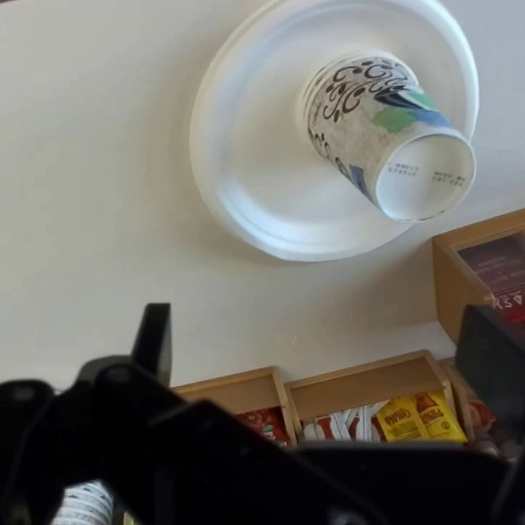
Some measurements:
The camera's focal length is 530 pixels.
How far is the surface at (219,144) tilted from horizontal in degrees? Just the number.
31
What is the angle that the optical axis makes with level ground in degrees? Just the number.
54
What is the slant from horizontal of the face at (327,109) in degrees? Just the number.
84
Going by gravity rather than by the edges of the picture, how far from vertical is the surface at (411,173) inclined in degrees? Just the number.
87
